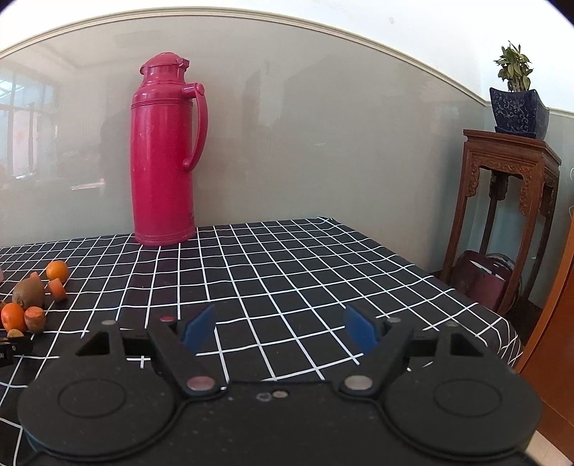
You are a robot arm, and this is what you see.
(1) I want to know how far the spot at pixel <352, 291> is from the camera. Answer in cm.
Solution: 35.2 cm.
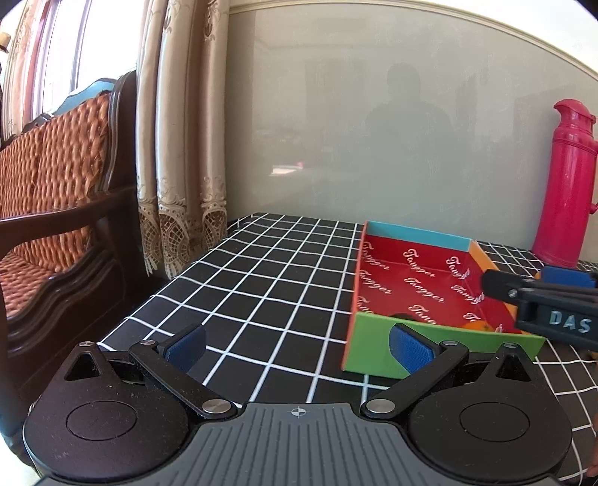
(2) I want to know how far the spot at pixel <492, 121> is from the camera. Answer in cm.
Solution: 46.0 cm.
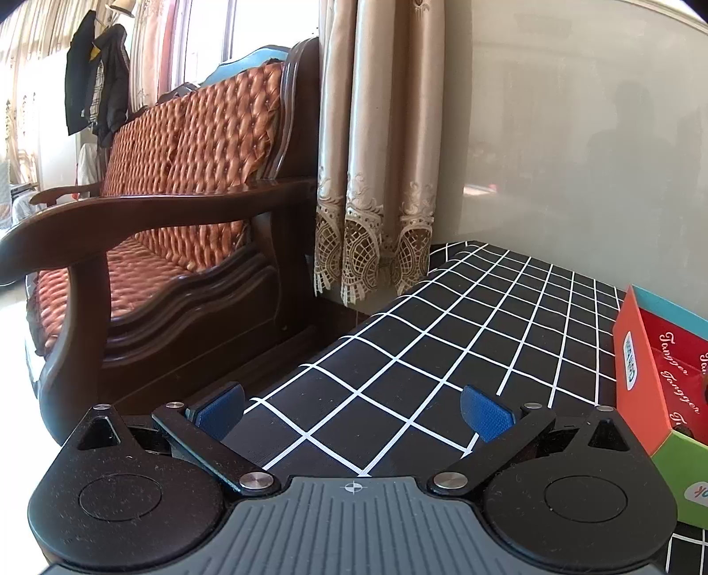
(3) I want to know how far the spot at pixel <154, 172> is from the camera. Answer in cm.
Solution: 90.8 cm.
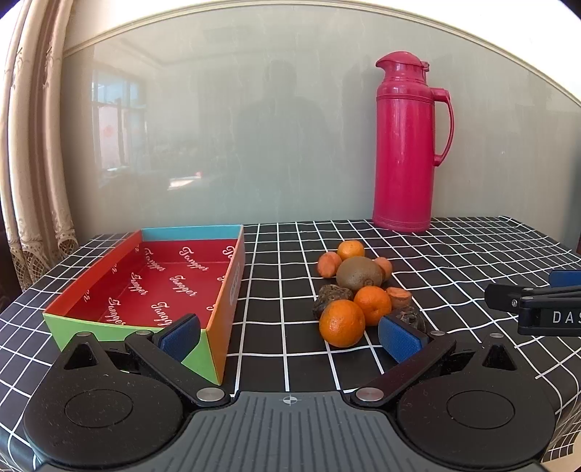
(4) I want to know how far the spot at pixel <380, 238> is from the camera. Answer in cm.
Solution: 49.0 cm.
